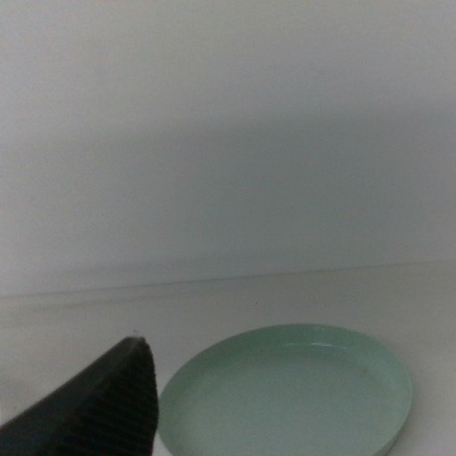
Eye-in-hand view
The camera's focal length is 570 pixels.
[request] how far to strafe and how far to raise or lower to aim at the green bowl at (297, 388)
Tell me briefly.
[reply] Approximately 0.010 m left and 0.209 m down.
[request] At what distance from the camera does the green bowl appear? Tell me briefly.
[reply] Around 0.459 m.
